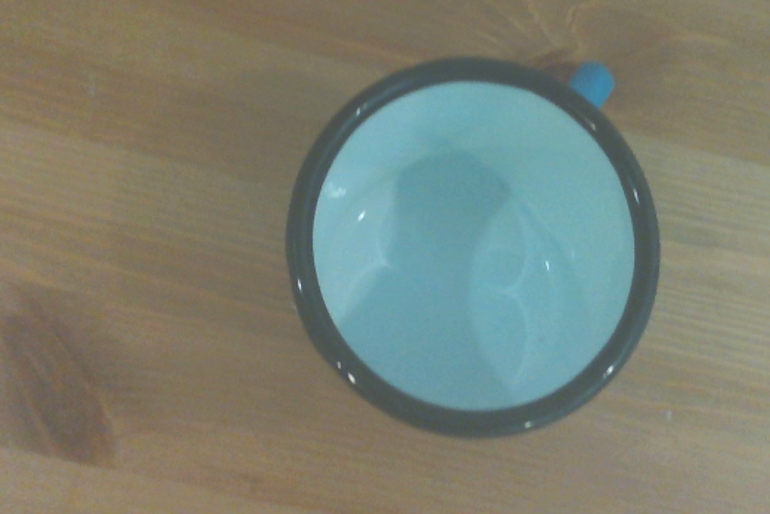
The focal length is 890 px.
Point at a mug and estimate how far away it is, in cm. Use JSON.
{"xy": [475, 244], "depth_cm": 29.4}
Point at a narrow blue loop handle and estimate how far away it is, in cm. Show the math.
Pixel: (593, 79)
Edge pixels: (579, 69), (609, 93)
Apparent span = √((609 − 579)² + (93 − 69)²) = 38 px
Real span ≈ 1.3 cm
Depth = focal length × real span / apparent span = 890 × 1.3 / 38 = 30.4 cm
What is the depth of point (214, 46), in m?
0.304
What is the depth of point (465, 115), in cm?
24.5
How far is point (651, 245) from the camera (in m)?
0.218
